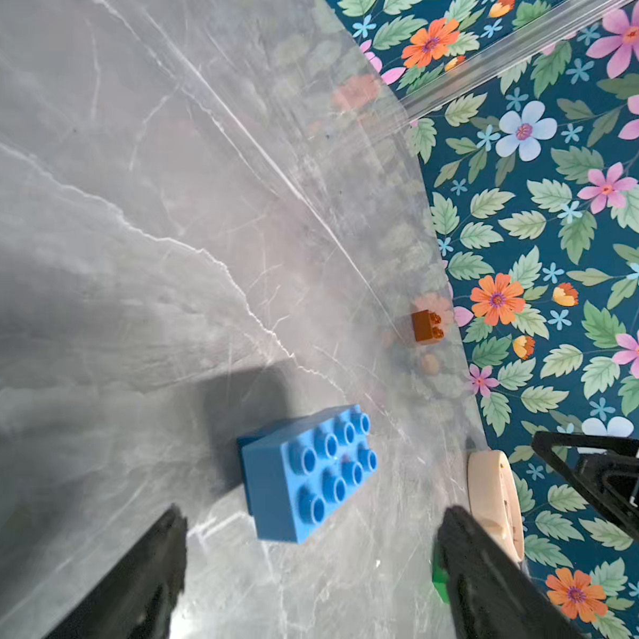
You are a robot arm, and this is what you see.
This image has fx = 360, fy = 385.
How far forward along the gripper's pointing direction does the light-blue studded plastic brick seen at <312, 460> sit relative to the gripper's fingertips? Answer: 3.3 centimeters
